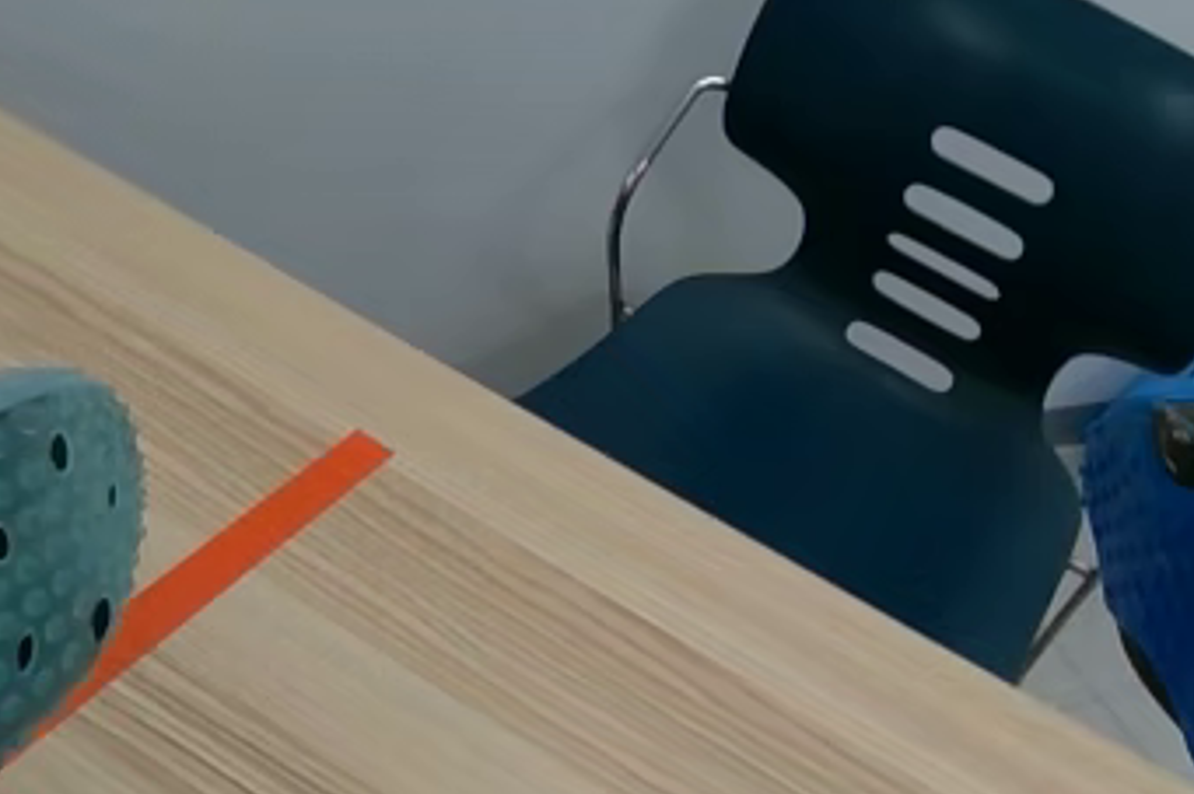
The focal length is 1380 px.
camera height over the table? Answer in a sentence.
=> The lens's height over the table is 0.40 m.
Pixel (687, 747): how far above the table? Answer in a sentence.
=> Relative to the table, the height of pixel (687, 747) is 0.00 m.
